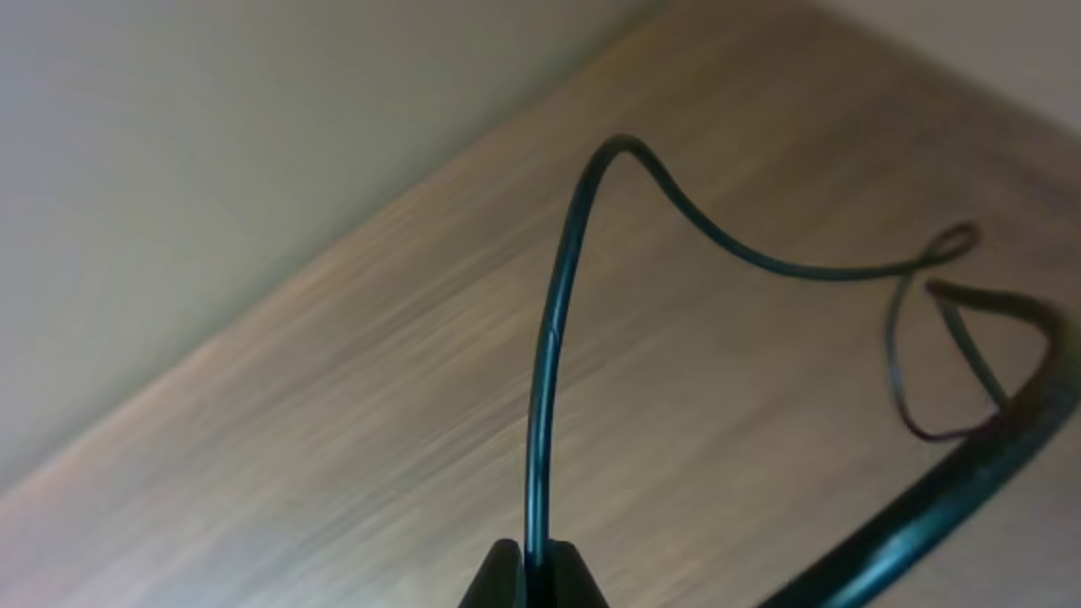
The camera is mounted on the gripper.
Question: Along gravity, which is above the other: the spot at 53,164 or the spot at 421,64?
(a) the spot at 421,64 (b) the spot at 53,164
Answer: (b) the spot at 53,164

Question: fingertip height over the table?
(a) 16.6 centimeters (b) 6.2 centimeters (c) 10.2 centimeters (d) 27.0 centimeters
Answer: (d) 27.0 centimeters

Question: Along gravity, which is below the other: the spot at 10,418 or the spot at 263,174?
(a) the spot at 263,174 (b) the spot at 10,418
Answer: (b) the spot at 10,418

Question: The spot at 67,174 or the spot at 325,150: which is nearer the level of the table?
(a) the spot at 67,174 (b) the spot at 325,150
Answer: (b) the spot at 325,150

